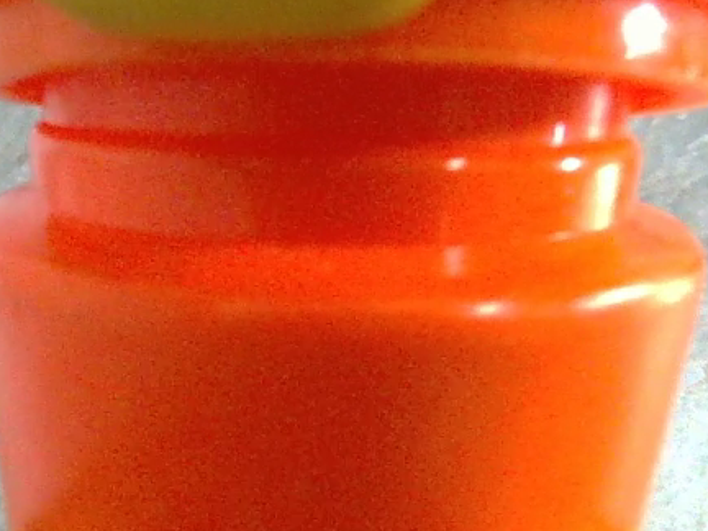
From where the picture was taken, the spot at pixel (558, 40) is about 4 cm away.
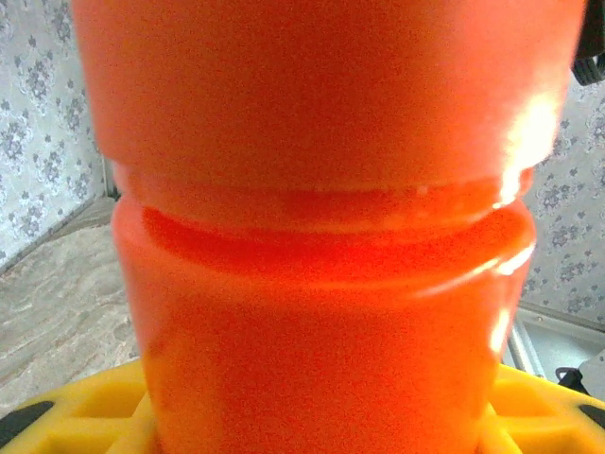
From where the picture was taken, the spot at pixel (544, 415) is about 6 cm away.
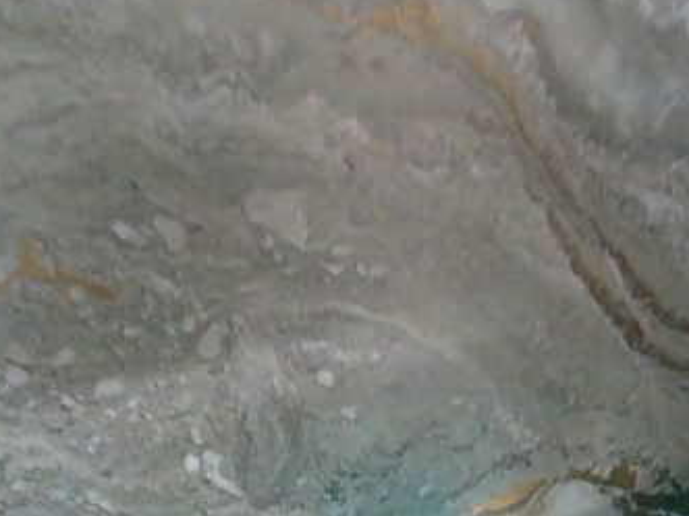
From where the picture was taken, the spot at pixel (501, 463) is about 13 cm away.
